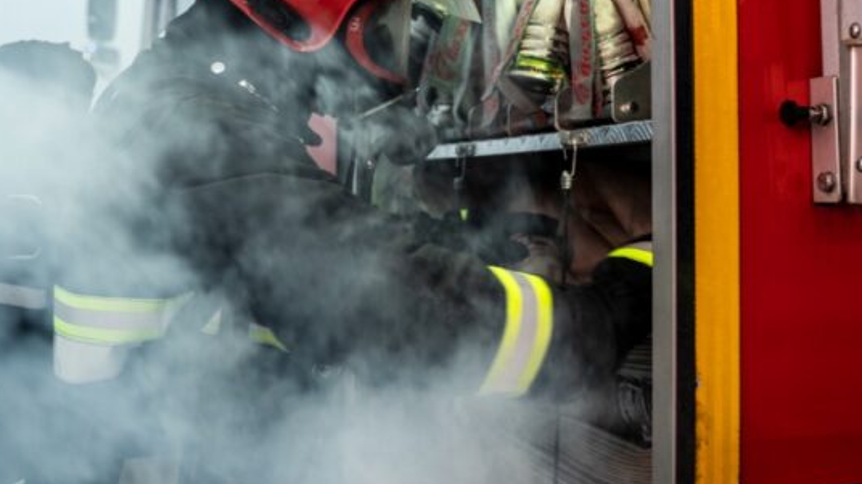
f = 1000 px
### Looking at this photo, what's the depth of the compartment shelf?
1.29 m.

